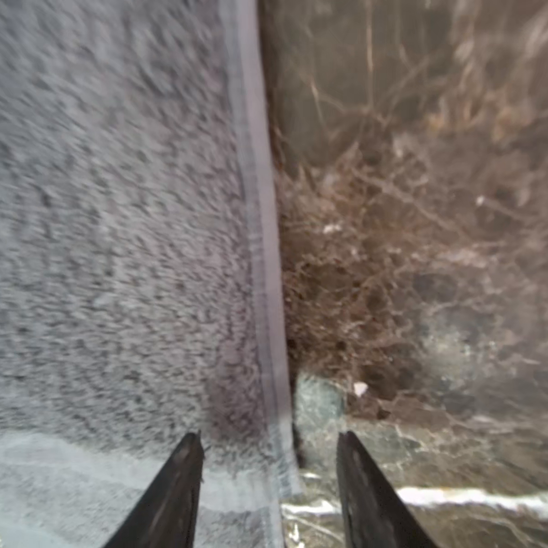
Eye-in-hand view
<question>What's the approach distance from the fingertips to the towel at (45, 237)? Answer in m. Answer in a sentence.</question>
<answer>Along the gripper's pointing direction, the towel at (45, 237) lies ahead of the fingertips by 0.025 meters.</answer>
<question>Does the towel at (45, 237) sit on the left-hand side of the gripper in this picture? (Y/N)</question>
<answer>Y</answer>
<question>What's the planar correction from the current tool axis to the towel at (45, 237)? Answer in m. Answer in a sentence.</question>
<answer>In the tool frame, pointing the fingers straight at the towel at (45, 237) calls for a shift of 0.064 meters left and 0.056 meters up.</answer>
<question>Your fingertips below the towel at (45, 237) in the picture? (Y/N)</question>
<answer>Y.</answer>
